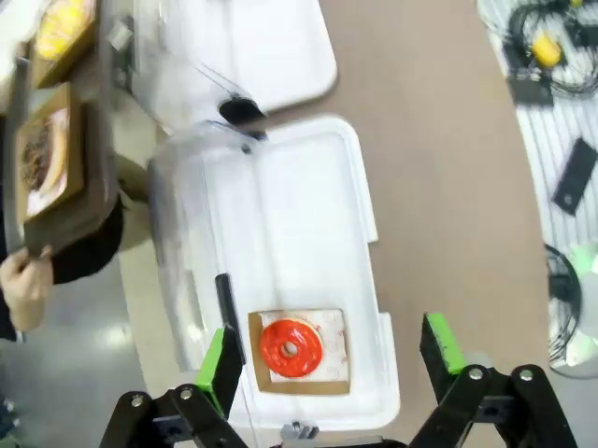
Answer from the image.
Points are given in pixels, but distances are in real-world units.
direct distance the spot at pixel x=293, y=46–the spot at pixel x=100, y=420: 99.1 in.
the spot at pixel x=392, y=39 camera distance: 17.6 in.
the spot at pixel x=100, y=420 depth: 71.3 in.
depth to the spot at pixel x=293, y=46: 19.1 in.
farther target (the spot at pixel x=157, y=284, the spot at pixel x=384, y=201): The spot at pixel x=157, y=284.
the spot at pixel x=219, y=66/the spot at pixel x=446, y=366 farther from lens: The spot at pixel x=219, y=66.
